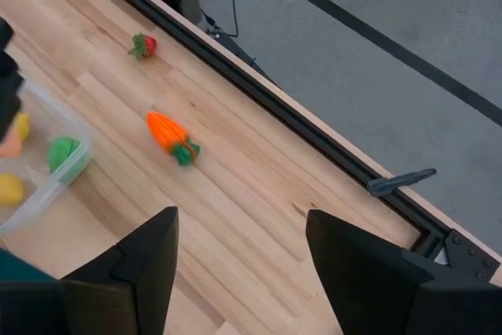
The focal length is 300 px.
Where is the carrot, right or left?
left
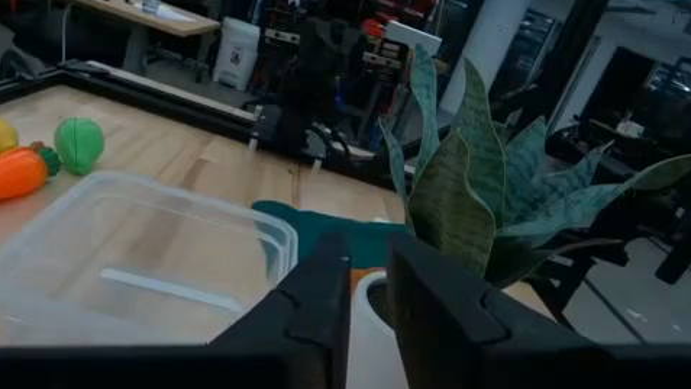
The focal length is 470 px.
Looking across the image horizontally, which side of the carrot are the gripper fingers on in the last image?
right
